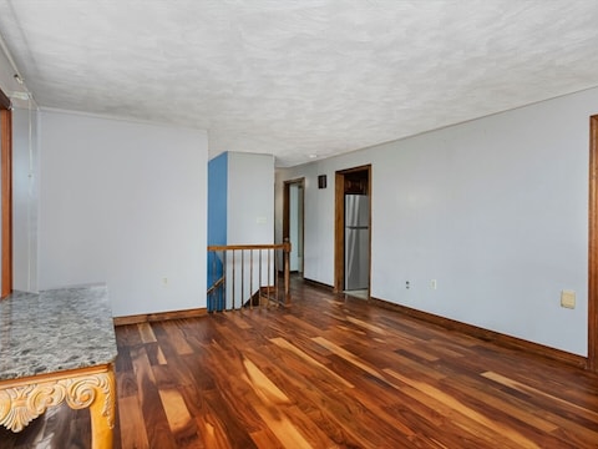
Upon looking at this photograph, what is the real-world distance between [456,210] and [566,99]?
1.38 meters

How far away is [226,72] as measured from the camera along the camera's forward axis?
8.40 feet

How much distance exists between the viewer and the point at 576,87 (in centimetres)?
290

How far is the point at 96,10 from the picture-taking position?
1.78 metres

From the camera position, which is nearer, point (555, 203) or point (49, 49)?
point (49, 49)

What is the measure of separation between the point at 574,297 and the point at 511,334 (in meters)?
0.67

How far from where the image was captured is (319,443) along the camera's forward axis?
187cm

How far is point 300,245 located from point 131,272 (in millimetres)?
4285

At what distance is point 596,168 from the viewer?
2.88 metres

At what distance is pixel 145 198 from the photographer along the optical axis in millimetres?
3906

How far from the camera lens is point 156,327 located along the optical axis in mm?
3772

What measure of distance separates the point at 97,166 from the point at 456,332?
418 centimetres

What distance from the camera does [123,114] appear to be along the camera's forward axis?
11.8ft

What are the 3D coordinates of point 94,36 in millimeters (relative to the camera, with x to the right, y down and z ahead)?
(-1200, -1094, 2043)

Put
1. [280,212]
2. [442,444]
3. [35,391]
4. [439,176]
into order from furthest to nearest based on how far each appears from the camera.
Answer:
1. [280,212]
2. [439,176]
3. [442,444]
4. [35,391]

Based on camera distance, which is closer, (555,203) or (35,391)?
(35,391)

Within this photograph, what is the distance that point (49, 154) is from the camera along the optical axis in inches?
137

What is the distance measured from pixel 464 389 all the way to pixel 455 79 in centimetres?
223

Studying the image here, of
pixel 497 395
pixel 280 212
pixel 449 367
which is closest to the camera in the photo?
pixel 497 395

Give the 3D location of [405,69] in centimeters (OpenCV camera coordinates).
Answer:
(74, -108, 251)

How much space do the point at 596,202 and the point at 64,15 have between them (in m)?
3.81

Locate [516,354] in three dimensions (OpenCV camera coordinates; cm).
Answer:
(191, 115, 322)

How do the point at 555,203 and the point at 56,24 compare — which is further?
the point at 555,203
